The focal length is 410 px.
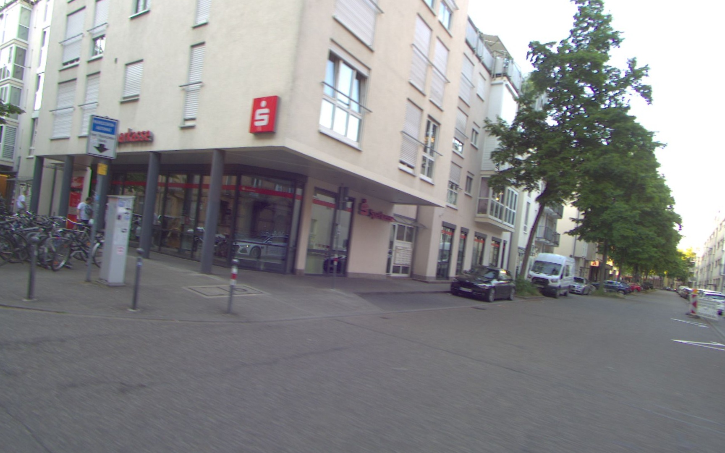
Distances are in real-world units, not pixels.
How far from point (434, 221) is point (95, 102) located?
585 inches

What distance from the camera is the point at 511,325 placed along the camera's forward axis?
418 inches

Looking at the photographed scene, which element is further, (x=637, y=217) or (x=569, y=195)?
(x=637, y=217)

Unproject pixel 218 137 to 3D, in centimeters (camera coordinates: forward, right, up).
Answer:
(1086, -374, 221)

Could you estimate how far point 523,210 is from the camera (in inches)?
1270

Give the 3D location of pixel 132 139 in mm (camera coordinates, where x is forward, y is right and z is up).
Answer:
(13156, -7217, 2619)

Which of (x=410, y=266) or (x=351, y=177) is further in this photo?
(x=410, y=266)

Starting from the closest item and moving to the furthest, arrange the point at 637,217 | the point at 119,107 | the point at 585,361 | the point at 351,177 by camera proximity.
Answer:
the point at 585,361, the point at 351,177, the point at 119,107, the point at 637,217

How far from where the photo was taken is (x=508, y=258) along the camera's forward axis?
1264 inches

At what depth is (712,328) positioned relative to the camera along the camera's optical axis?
17.1 m

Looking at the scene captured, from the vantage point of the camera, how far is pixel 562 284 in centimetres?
2611

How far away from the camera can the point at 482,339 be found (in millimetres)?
8057

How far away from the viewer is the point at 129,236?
8.29 m

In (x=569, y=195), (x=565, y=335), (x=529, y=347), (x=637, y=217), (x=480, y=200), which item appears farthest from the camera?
(x=637, y=217)

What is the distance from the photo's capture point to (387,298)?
42.1 ft

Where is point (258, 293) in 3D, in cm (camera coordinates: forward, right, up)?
(932, -235, -147)

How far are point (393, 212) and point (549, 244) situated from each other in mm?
28218

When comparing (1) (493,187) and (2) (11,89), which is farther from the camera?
(2) (11,89)

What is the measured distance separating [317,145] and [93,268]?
6004 millimetres

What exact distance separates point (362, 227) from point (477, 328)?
7893 mm

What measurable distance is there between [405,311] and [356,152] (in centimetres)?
446

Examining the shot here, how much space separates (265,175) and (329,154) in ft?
10.8

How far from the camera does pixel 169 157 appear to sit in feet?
45.6
